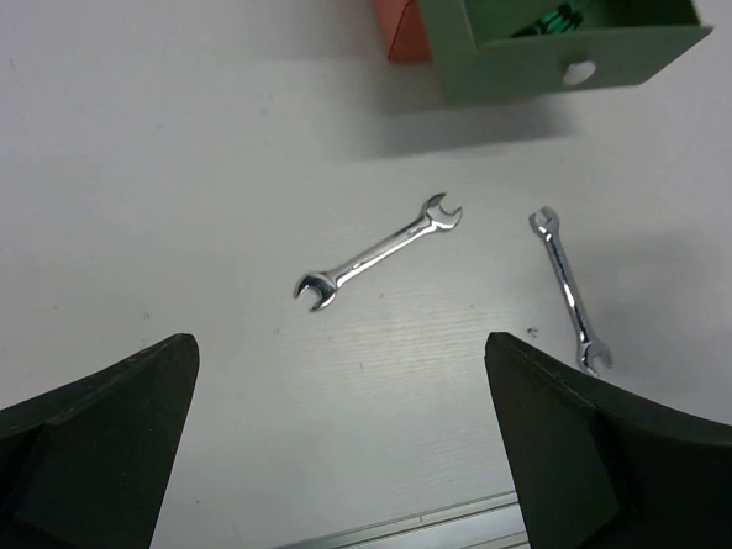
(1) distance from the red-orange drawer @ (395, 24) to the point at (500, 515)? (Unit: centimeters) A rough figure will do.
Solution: 39
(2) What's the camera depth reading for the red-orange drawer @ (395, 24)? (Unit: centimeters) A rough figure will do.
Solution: 40
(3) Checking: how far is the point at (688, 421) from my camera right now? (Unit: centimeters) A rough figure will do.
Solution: 8
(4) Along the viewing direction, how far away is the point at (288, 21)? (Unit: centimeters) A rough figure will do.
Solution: 42
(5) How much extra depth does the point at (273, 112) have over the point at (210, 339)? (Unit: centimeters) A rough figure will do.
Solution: 6
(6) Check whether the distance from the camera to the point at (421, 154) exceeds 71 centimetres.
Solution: no
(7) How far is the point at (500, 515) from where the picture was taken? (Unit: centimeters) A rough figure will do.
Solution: 35
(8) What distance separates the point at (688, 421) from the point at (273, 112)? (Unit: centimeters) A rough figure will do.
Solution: 38
